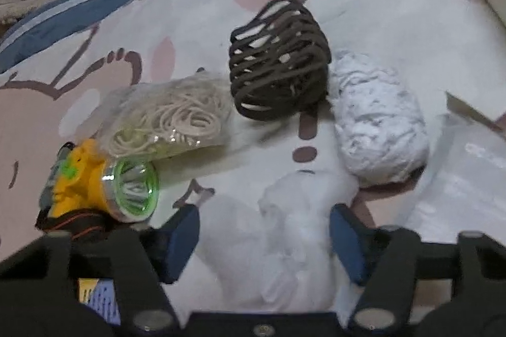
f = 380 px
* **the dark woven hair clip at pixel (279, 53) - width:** 6.1 centimetres
